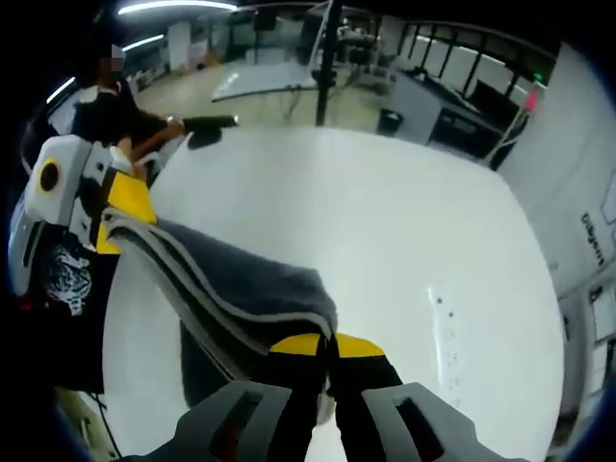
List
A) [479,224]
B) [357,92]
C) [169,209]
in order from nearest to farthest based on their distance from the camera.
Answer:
[169,209]
[479,224]
[357,92]

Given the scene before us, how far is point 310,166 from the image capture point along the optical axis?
417 mm

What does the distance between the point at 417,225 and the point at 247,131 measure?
489 millimetres

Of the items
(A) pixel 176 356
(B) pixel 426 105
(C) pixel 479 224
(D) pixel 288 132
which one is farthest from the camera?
(B) pixel 426 105

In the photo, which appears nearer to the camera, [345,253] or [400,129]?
[345,253]

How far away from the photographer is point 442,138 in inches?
64.62

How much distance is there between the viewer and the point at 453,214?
0.402 m

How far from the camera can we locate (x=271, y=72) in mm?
467

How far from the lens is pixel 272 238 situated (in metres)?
0.317

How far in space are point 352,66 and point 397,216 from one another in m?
3.915

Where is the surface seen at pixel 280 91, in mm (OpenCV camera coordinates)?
(-103, -380, 416)

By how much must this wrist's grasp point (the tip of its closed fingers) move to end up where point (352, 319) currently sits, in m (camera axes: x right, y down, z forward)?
(0.032, 0.053, 0.137)

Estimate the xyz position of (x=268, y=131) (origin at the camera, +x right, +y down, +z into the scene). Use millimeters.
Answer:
(-144, -296, 487)

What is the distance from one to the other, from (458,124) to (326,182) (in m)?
2.027

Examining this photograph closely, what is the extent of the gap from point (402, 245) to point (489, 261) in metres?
0.242

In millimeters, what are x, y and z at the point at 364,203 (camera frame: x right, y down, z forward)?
(82, -69, 379)

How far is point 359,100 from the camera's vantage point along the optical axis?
249.8cm

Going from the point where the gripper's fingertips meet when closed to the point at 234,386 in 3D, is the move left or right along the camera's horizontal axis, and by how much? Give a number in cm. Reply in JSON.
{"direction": "left", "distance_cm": 4.1}

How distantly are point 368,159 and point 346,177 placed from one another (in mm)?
101

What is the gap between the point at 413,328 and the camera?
262mm

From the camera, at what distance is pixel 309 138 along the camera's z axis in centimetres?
48.3

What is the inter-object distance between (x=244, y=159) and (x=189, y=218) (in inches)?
7.37

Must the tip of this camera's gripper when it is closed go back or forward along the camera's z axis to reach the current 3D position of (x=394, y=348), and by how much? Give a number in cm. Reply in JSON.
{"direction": "forward", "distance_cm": 11.7}

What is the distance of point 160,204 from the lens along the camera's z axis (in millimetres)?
327

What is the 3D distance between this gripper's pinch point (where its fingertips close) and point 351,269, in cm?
18.0

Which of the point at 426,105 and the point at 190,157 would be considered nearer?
the point at 190,157

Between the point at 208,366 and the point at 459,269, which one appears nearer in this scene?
the point at 208,366
